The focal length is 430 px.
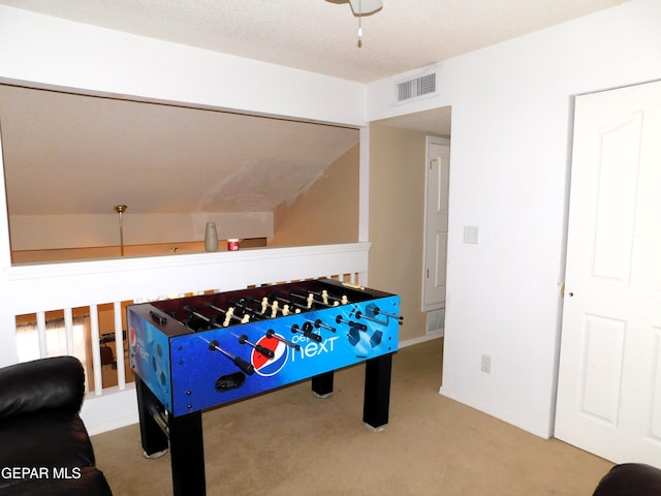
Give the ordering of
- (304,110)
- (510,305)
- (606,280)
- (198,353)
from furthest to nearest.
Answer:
1. (304,110)
2. (510,305)
3. (606,280)
4. (198,353)

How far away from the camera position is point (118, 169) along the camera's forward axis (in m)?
3.70

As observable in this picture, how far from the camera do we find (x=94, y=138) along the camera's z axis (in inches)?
129

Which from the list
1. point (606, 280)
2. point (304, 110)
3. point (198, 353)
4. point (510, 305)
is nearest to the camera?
point (198, 353)

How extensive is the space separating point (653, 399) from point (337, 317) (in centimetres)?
171

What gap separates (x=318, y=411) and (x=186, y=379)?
1.36 meters

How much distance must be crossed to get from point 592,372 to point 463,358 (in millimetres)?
877

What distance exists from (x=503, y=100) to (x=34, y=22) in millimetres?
2797

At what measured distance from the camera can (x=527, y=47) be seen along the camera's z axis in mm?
2680

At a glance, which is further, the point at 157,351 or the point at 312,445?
the point at 312,445

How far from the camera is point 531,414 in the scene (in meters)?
2.79

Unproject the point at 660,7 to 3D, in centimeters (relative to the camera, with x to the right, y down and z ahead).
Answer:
(161, -117, 212)

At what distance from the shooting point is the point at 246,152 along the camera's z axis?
4.10 m

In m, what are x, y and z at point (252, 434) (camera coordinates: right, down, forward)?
(-0.49, 1.17, 2.72)

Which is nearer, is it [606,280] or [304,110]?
[606,280]

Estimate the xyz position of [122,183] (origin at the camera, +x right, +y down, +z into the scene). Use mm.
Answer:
(-1873, -581, 3908)

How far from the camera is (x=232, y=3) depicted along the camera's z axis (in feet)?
7.33

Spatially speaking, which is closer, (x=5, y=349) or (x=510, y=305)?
(x=5, y=349)

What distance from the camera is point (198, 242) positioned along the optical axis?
5.26m

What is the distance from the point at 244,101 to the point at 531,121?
1951mm

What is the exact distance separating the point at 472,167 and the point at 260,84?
1658 millimetres

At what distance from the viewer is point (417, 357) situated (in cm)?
408

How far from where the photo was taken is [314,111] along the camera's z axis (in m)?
3.54
